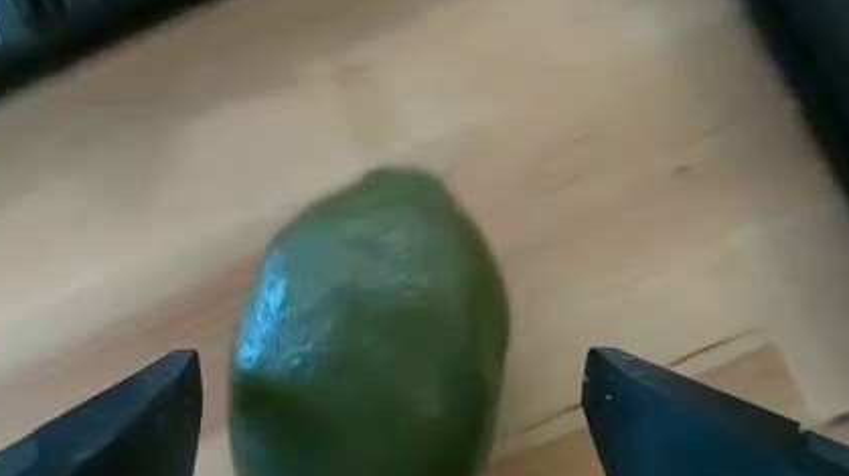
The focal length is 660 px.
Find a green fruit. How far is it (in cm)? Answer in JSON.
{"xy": [367, 355], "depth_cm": 10.4}
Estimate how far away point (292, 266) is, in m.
0.111
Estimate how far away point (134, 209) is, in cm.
15.8
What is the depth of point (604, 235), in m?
0.144
